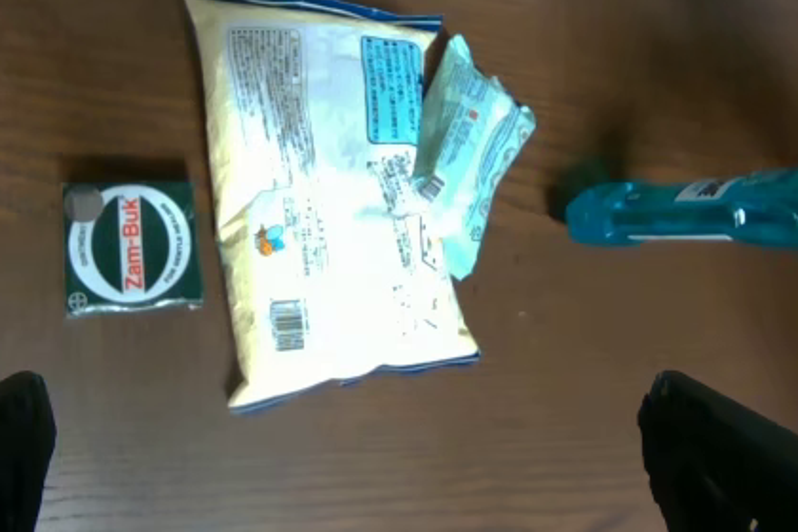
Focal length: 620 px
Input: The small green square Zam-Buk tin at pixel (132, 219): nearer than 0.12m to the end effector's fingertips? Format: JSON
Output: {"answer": false}
